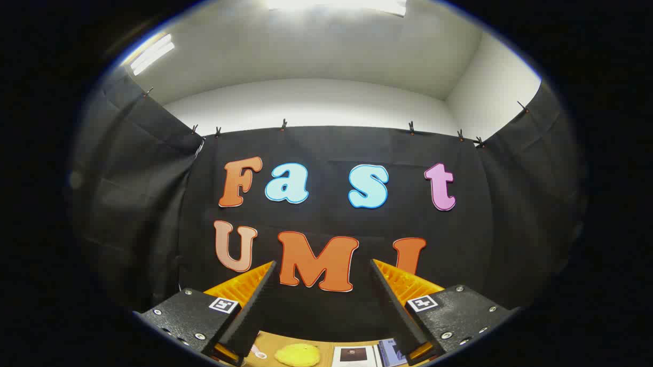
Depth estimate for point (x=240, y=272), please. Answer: 70.3cm.
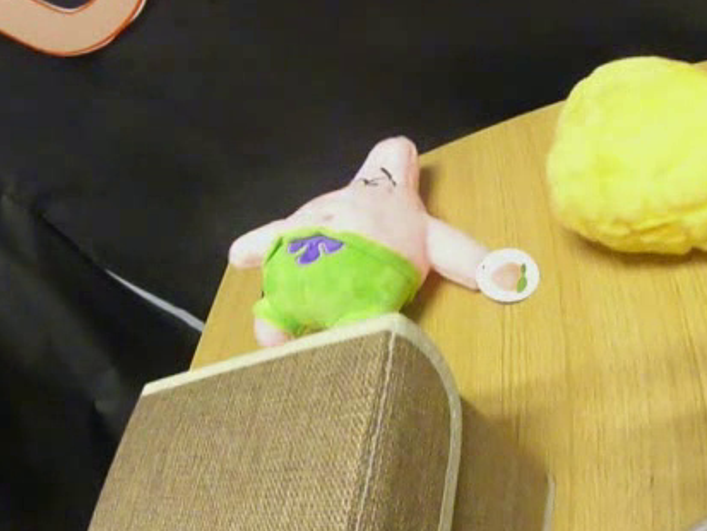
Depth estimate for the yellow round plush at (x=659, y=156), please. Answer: 28.7cm.
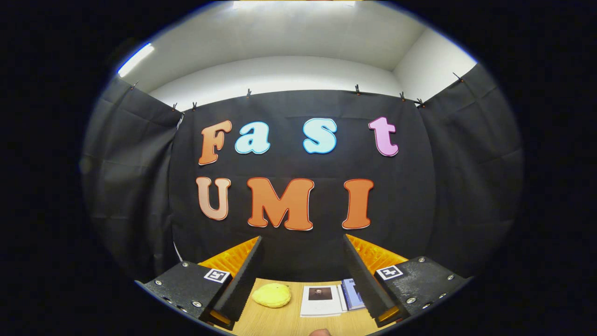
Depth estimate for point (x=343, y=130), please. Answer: 82.7cm.
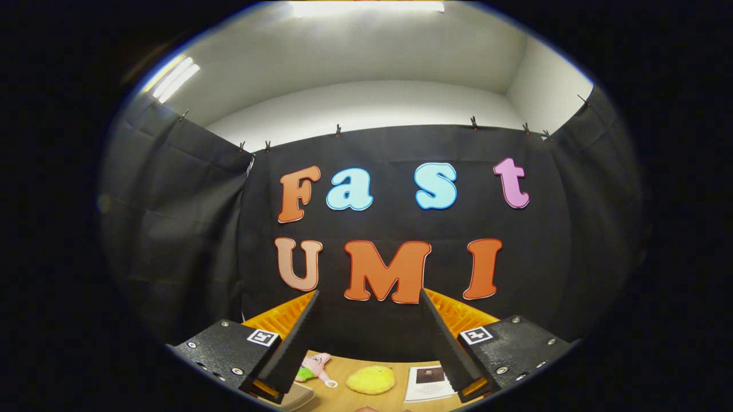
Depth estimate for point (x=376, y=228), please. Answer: 80.1cm.
